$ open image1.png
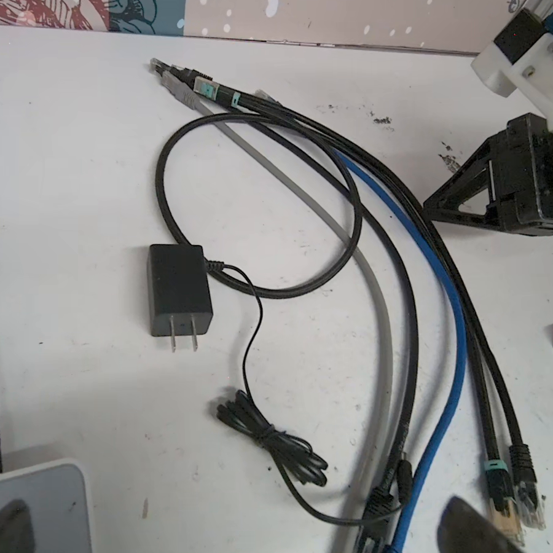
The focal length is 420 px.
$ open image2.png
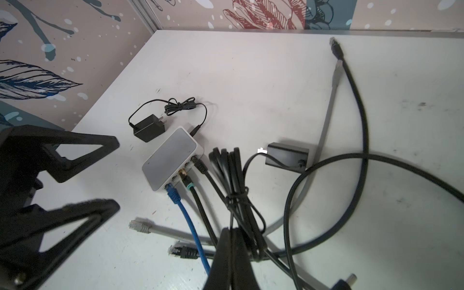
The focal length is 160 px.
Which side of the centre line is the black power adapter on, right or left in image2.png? left
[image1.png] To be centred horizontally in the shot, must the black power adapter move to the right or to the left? right
